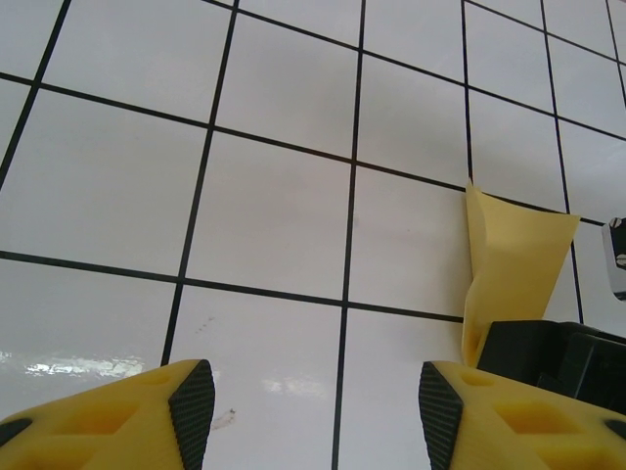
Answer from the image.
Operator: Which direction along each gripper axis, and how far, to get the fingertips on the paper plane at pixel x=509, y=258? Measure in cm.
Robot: 14.5 centimetres to the right, then 7.0 centimetres down, then 18.2 centimetres forward
